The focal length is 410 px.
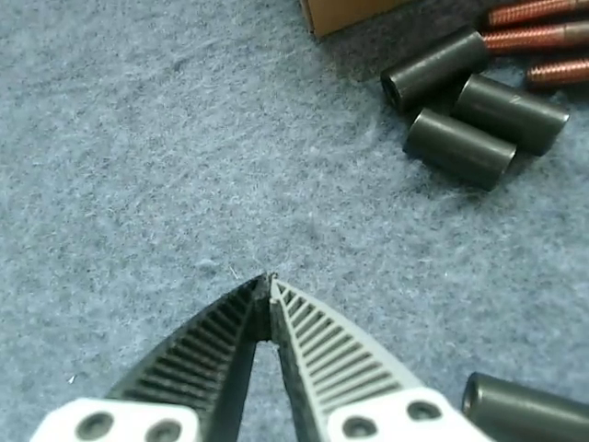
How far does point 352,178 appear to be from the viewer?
0.526ft

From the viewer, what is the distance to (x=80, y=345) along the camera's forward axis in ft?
0.566

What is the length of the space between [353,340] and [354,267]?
5.8 cm

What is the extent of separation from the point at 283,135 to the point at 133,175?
68 millimetres

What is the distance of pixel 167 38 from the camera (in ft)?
0.625

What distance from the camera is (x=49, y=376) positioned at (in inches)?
6.83

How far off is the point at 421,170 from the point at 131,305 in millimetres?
127

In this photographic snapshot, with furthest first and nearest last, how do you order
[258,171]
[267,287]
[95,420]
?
[258,171], [267,287], [95,420]

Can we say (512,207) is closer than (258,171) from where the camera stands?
Yes

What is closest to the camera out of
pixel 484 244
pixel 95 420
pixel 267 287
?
pixel 95 420

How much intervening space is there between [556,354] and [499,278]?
0.029 metres

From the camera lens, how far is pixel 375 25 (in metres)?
0.170

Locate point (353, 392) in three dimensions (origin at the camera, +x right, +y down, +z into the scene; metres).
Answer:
(0.012, 0.034, 0.083)

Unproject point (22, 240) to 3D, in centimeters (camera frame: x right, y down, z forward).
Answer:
(-12.3, 0.9, 18.8)

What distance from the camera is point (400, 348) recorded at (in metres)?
0.146

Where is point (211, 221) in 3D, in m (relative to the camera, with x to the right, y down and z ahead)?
(-0.034, 0.000, 0.170)

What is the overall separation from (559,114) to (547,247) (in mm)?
44

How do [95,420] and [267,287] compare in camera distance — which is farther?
[267,287]

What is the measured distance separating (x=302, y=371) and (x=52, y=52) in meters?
0.202

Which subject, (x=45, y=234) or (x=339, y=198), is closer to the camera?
(x=339, y=198)

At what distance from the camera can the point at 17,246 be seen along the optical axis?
18.8 centimetres

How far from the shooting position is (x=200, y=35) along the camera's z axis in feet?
0.613

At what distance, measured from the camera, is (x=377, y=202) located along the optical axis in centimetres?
15.7
